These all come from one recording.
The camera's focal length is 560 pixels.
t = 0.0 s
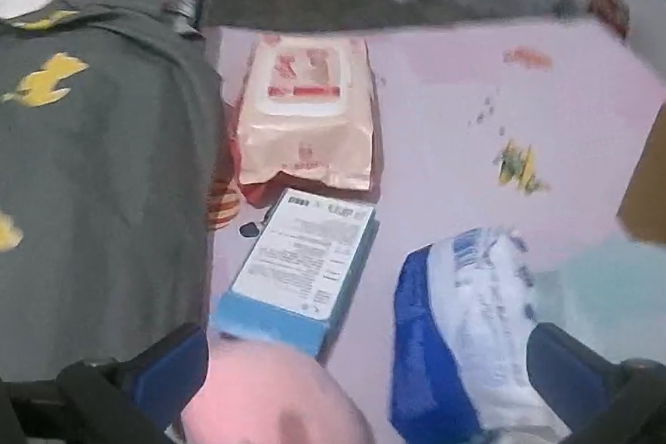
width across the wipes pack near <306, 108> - 0.10 m
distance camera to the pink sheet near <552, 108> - 0.54 m
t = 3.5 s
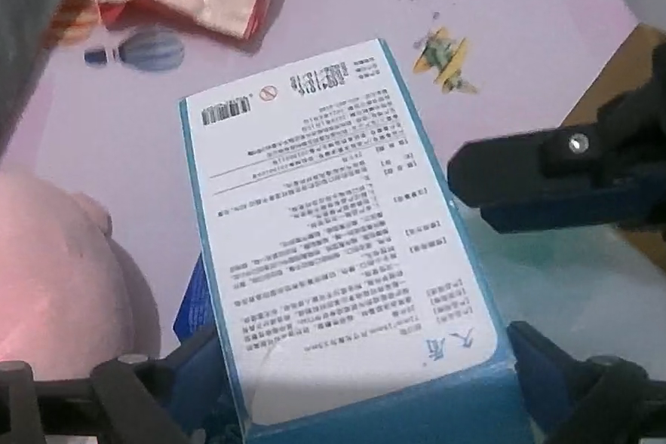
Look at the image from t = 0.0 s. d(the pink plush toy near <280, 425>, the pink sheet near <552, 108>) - 0.42 m
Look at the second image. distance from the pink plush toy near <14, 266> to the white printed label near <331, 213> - 0.10 m
